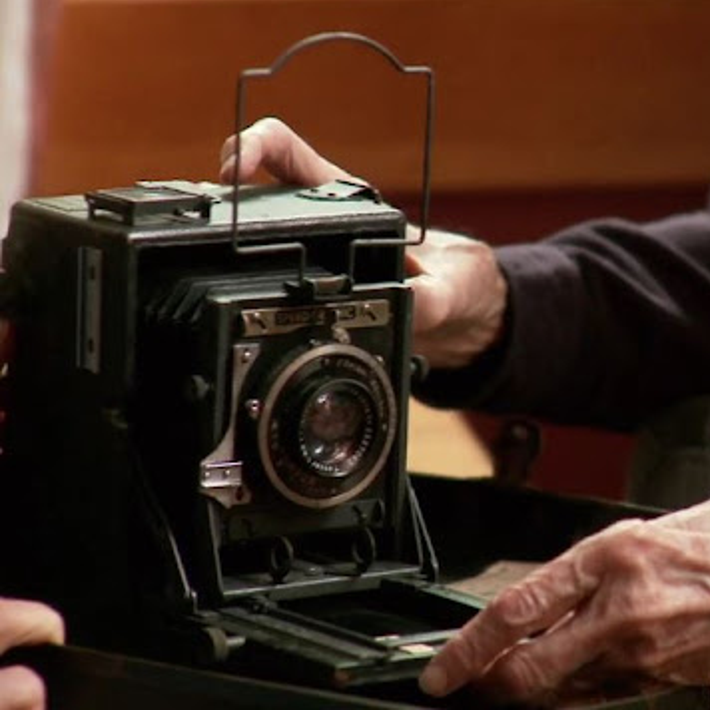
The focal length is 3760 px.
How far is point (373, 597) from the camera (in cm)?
143.3
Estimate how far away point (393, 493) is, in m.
1.425
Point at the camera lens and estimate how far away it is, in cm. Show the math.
Location: (326, 425)
Edges: (304, 505), (348, 344)
Size in the image = √((348 - 304)² + (505 - 344)²) = 167 px
Actual size ≈ 6.2 cm
Distance from the camera = focal length · actual size / size in the image = 3760 · 6.2 / 167 = 139.6 cm
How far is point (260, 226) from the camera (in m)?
1.391
